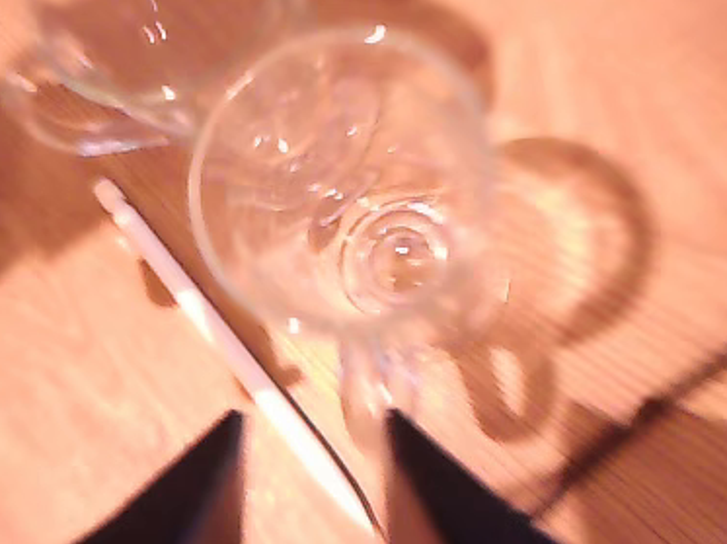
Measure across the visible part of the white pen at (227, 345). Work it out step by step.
True size ≈ 14.9 cm
Endpoints: (100, 182), (372, 531)
Size in pixels = √((372 - 100)² + (531 - 182)²) = 442 px
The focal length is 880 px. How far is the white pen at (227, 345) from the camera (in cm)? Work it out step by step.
Depth = focal length × true size / size in pixels = 880 × 14.9 / 442 = 29.7 cm
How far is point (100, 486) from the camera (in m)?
0.30
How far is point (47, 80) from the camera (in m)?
0.33
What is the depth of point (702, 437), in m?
0.25
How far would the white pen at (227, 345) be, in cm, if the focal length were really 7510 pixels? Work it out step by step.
Depth = focal length × true size / size in pixels = 7510 × 14.9 / 442 = 253.2 cm
